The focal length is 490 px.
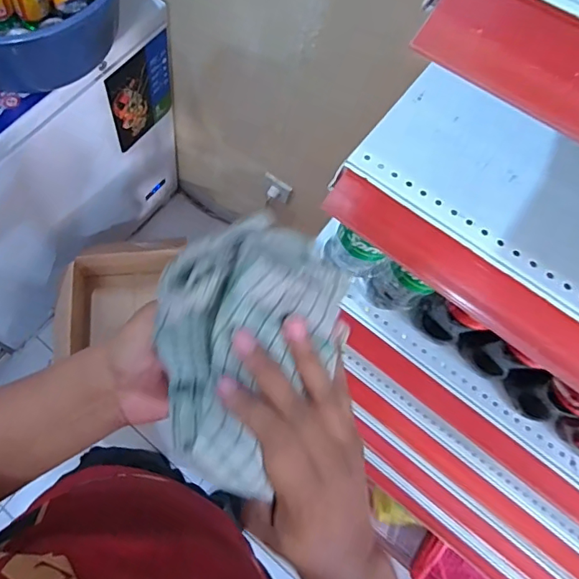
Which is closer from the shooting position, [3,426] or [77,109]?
[3,426]

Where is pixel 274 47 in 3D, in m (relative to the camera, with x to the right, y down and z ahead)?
(-0.033, -0.494, 0.945)

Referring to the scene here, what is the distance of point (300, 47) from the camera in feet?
2.96

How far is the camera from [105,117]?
1047mm

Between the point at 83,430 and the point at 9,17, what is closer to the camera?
the point at 83,430

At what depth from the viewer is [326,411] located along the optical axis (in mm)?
330

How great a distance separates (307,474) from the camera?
311mm

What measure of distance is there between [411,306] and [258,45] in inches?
26.10

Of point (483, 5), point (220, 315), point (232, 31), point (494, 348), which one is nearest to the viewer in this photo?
point (483, 5)

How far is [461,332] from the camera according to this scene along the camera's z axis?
588mm

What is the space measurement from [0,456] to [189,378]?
0.17 m

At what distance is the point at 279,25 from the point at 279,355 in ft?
2.60

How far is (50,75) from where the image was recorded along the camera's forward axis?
0.83 meters

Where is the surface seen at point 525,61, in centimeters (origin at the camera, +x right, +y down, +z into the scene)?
(10.6, -10.7, 23.9)

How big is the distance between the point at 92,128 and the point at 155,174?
1.434 feet

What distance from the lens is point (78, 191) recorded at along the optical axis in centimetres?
119.1

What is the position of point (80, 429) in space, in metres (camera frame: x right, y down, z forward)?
(-0.160, 0.105, 0.362)

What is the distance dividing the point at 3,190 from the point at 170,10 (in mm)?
542

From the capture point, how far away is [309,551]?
1.041 feet

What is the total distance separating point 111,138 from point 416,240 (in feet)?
3.10

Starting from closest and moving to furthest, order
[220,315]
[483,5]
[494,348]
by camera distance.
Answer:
[483,5] → [220,315] → [494,348]

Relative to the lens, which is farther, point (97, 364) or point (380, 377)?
point (380, 377)

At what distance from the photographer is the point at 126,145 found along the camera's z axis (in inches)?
47.36
